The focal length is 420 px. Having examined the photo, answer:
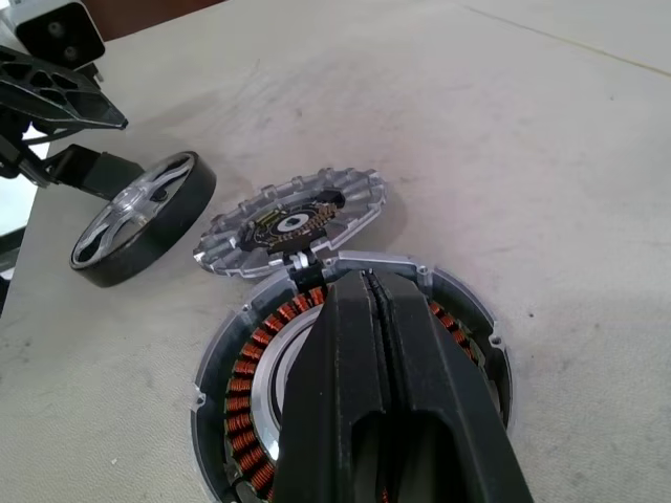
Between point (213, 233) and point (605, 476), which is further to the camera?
point (213, 233)

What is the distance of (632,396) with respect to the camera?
0.11 metres

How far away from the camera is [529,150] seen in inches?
7.43

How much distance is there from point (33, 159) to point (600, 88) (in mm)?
284

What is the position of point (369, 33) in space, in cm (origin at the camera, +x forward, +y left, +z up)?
(32.0, -3.0, 17.2)

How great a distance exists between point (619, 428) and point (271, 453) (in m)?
0.09

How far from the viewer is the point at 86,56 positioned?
0.22m

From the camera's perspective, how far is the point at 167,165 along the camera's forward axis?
213 mm

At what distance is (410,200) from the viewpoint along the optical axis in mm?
186

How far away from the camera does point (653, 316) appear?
126 mm

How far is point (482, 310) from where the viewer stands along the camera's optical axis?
0.12 meters

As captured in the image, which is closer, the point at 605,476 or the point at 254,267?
the point at 605,476

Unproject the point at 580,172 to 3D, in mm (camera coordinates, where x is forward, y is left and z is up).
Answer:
(172, -105, 34)

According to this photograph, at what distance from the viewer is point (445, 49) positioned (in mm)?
272

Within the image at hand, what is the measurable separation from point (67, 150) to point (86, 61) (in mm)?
51

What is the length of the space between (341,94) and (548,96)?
0.398 ft

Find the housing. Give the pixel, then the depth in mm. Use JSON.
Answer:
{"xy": [261, 398], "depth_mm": 116}

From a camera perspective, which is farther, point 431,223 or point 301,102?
point 301,102
